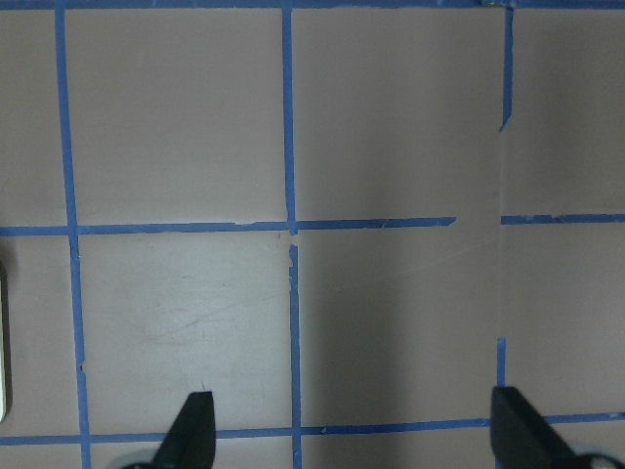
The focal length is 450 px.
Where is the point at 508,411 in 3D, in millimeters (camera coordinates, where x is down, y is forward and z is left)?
(51, 132, -56)

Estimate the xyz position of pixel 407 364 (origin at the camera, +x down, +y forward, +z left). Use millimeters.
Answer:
(148, 522, -107)

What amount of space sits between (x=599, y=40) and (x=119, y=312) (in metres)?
0.611

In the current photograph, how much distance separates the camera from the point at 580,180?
0.512 meters

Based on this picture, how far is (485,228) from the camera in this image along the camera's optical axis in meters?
0.512

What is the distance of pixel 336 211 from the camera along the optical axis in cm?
50.3

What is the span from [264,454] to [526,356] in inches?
12.82

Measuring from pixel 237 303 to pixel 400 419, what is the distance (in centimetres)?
23.3

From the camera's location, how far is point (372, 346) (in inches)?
20.40

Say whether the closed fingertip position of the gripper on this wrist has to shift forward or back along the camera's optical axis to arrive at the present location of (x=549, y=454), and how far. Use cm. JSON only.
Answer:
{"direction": "back", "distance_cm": 5.1}

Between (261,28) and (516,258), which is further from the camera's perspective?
(516,258)

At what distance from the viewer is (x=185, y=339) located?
0.508m

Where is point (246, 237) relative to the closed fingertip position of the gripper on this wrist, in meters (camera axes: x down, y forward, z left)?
(-0.056, 0.341, 0.088)

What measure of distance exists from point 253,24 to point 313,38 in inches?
2.59

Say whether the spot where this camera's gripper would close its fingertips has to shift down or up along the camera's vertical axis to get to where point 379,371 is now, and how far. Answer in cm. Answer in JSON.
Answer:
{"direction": "down", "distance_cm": 9.8}

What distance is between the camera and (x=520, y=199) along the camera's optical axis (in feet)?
1.677

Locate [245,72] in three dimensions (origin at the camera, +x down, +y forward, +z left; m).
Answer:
(-0.176, 0.486, 0.075)

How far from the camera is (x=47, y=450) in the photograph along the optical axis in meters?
0.512

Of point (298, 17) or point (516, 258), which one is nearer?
point (298, 17)

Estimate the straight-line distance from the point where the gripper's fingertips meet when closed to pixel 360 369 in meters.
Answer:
0.374

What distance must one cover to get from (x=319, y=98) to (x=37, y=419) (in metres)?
0.478

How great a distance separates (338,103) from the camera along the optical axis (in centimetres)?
49.3

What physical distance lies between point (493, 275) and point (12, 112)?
0.555 meters

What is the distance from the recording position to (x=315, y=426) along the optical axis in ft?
1.717
